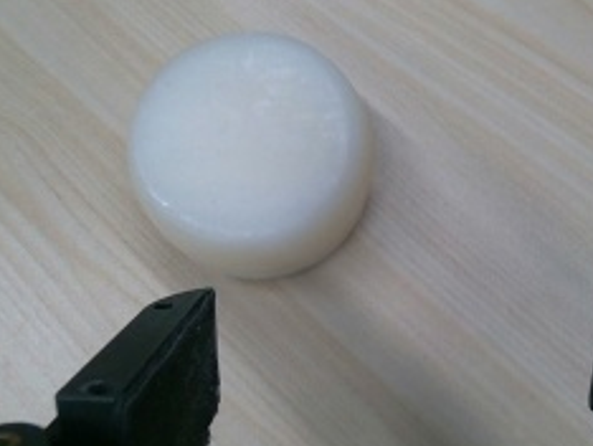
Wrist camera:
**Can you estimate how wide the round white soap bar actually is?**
6.2 cm wide.

